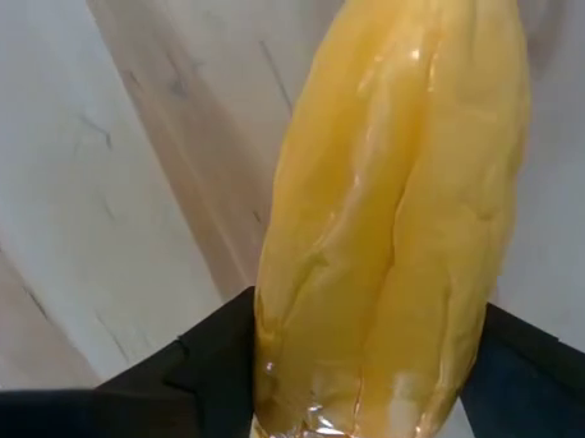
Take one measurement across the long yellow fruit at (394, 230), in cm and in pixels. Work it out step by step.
True span ≈ 4.1 cm
Opposite edges: (271, 213), (505, 246)
Span in the image = √((505 − 271)² + (246 − 213)²) = 236 px
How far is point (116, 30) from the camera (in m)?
0.10
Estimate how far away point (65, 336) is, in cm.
11.9
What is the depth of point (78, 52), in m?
0.10
